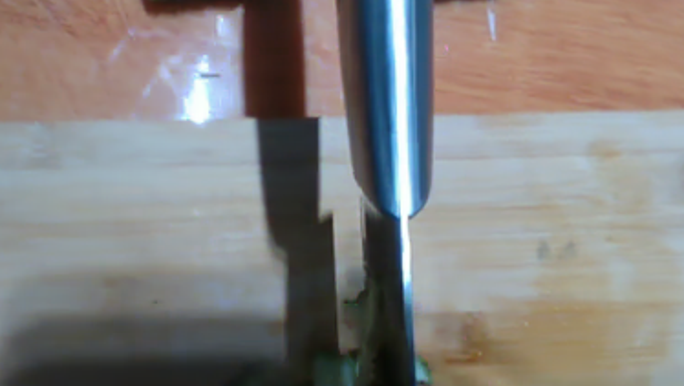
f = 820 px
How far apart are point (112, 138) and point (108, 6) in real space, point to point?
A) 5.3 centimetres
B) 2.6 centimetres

A)

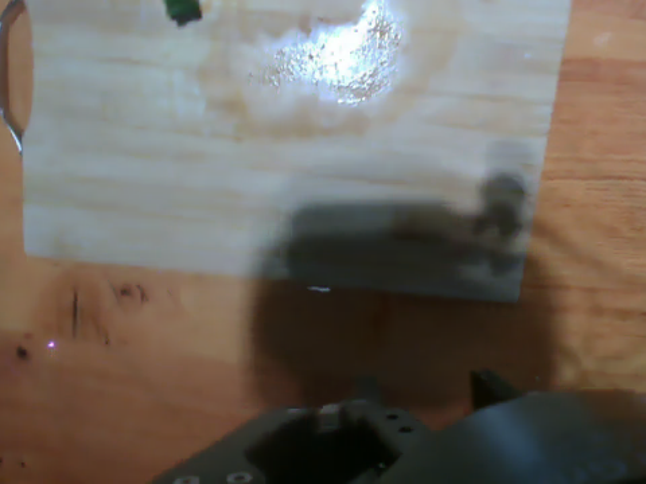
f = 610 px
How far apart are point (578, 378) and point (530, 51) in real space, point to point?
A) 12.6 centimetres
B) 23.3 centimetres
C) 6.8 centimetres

B)

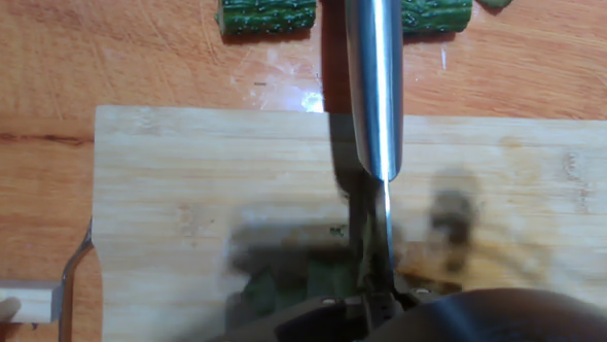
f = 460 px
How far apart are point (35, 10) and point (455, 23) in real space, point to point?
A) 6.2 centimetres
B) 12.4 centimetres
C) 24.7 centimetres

C)

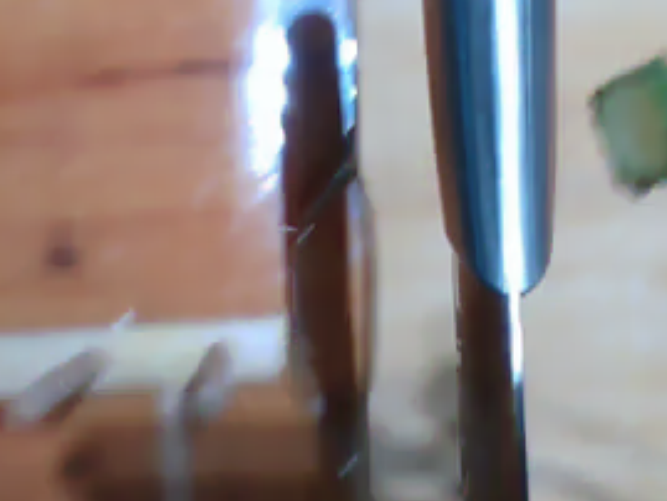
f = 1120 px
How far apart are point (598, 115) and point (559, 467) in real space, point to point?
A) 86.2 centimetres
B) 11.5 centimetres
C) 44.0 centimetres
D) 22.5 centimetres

B)

